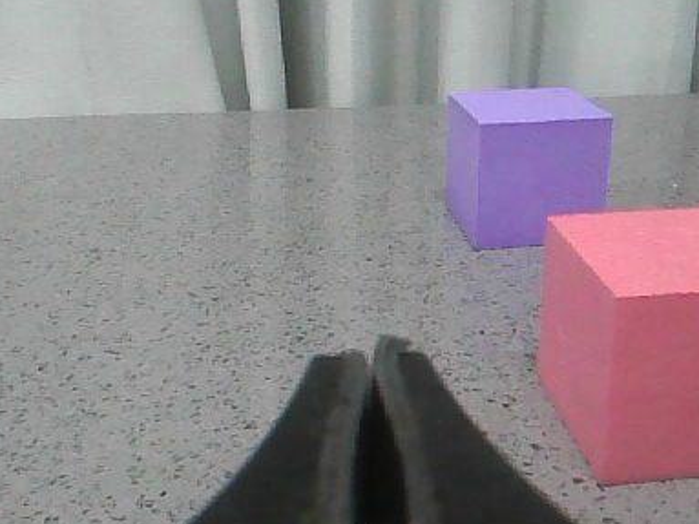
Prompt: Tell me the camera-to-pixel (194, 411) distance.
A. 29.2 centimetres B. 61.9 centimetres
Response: A

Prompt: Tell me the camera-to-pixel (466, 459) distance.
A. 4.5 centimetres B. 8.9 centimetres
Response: B

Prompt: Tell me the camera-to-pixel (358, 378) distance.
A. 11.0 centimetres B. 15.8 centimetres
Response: A

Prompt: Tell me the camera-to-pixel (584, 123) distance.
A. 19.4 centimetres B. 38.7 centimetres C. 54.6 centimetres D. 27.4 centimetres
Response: B

